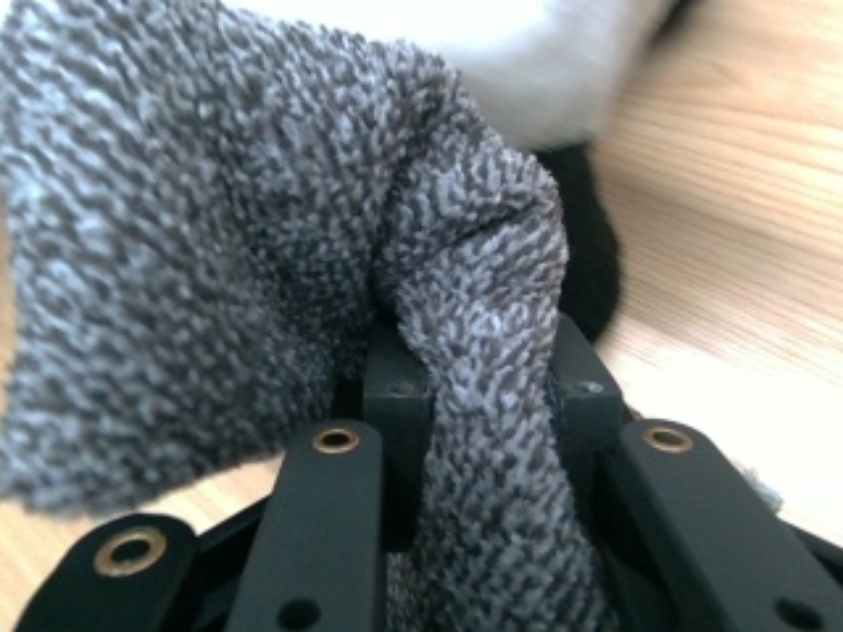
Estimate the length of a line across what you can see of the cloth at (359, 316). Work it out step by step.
True size ≈ 6.8 cm
Edges: (19, 316), (557, 316)
Size in pixels = 557 − 19 = 538 px
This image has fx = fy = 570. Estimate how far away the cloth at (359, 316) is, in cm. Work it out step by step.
Distance = focal length × true size / size in pixels = 570 × 6.8 / 538 = 7.2 cm
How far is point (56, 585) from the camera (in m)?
0.052
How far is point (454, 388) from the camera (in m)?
0.076
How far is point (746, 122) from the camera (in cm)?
16.8
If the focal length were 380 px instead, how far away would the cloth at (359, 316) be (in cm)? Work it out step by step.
Distance = focal length × true size / size in pixels = 380 × 6.8 / 538 = 4.8 cm
